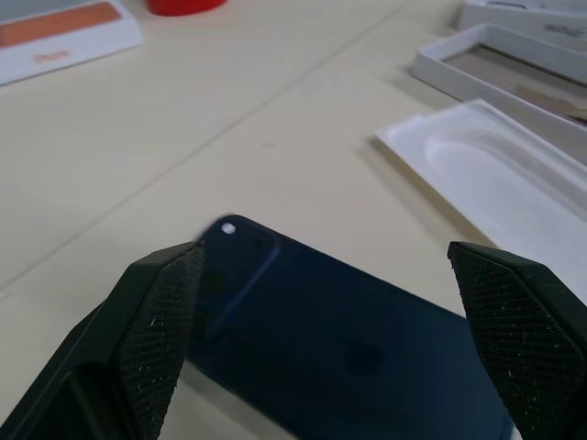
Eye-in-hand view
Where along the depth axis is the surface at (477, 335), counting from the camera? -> about 9 centimetres
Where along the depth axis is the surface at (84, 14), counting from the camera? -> about 36 centimetres
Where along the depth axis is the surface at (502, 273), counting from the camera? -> about 8 centimetres
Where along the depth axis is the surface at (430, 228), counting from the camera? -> about 20 centimetres
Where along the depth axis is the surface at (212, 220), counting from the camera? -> about 21 centimetres
